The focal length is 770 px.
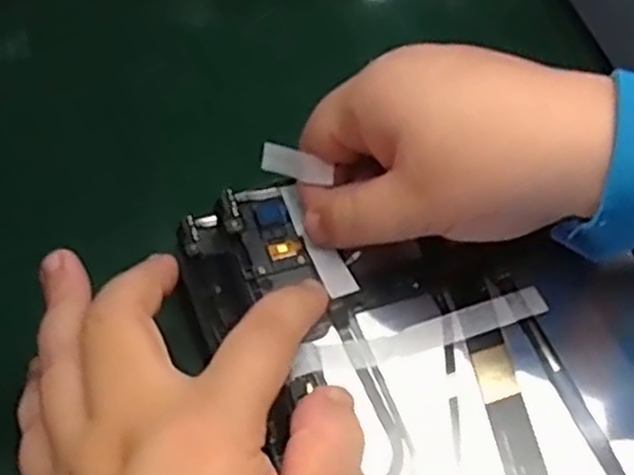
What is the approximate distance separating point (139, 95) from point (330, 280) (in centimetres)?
17.9

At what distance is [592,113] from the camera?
0.211 meters

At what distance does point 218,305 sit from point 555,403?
0.410 feet

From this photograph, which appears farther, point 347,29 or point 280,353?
point 347,29

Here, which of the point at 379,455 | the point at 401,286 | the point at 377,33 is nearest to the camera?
the point at 379,455

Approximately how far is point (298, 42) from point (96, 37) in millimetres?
104

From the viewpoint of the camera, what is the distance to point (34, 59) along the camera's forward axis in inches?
15.31

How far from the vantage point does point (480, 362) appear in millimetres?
254

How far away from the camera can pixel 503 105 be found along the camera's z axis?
0.216 meters

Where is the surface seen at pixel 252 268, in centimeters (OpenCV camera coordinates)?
(-2.2, 1.1, 26.6)

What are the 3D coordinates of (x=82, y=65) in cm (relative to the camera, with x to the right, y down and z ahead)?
(-11.7, -8.6, 39.1)

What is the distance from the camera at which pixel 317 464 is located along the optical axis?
0.694 ft

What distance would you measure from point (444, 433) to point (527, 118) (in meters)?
0.099

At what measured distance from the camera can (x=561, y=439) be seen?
0.239 m

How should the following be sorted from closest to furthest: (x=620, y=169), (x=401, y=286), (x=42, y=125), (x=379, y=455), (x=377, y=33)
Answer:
(x=620, y=169), (x=379, y=455), (x=401, y=286), (x=42, y=125), (x=377, y=33)

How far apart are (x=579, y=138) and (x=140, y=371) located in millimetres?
137

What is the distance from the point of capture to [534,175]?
213 millimetres

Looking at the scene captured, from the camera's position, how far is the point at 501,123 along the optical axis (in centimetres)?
21.5

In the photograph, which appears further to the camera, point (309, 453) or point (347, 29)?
point (347, 29)

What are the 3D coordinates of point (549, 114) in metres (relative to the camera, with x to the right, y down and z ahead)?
(0.065, -0.035, 0.213)

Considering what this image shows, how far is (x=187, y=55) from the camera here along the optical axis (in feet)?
1.323

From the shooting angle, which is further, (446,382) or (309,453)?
(446,382)

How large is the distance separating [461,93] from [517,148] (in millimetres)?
23
